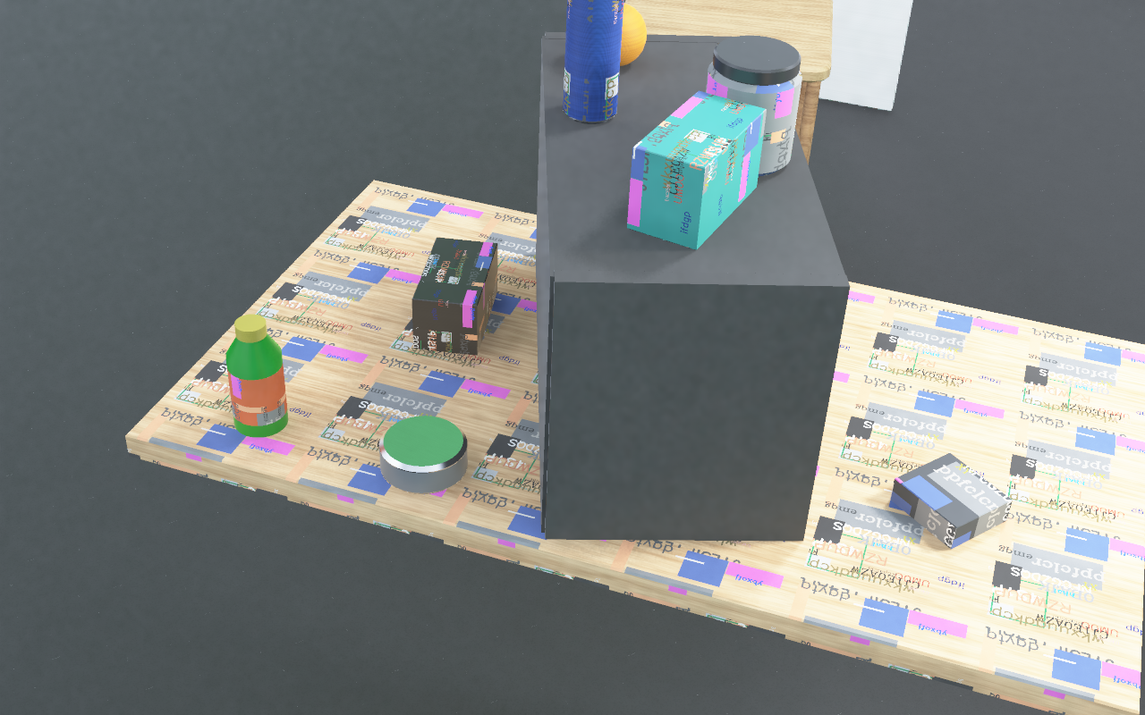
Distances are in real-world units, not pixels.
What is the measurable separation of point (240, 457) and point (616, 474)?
0.39m

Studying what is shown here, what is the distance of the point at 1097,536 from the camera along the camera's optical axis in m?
1.36

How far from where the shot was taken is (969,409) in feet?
4.97

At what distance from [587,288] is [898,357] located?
54.9cm

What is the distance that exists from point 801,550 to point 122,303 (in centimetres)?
192.0

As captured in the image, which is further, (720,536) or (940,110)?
(940,110)

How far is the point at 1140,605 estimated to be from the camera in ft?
4.23

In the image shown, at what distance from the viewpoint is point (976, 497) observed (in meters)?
1.36

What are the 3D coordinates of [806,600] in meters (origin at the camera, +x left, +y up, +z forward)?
(-0.209, -0.217, 1.280)

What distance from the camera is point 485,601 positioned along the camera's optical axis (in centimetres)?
224.5

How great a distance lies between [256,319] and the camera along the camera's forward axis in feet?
4.55

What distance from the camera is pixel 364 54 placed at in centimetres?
386.0

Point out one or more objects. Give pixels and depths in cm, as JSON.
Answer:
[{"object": "box", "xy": [950, 500], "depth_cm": 135.4}]

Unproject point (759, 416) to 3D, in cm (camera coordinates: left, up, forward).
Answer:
(-16.4, -5.1, 125.1)

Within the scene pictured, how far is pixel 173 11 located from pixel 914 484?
3.24 meters

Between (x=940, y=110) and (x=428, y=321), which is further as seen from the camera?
(x=940, y=110)

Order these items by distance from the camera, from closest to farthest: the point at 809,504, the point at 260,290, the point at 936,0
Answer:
1. the point at 809,504
2. the point at 260,290
3. the point at 936,0

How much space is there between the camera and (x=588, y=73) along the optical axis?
135.6 centimetres
